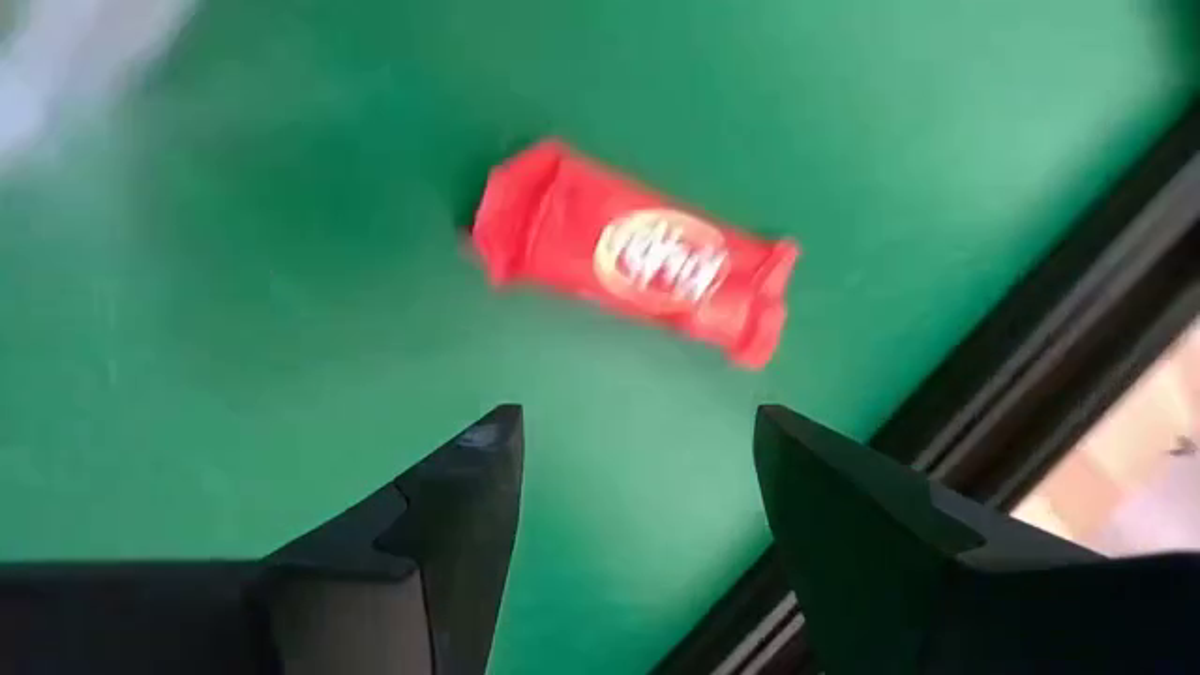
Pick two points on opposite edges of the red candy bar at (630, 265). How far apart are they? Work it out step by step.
Actual size ≈ 3.4 cm
Endpoints: (616, 310), (655, 194)
Size in pixels = √((655 - 616)² + (310 - 194)²) = 122 px
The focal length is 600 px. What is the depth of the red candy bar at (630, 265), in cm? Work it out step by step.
Depth = focal length · actual size / size in pixels = 600 · 3.4 / 122 = 16.7 cm
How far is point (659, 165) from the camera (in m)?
0.17
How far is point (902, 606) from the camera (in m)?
0.07
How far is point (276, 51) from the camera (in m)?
0.13
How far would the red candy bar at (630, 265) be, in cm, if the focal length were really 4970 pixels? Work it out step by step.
Depth = focal length · actual size / size in pixels = 4970 · 3.4 / 122 = 138.5 cm
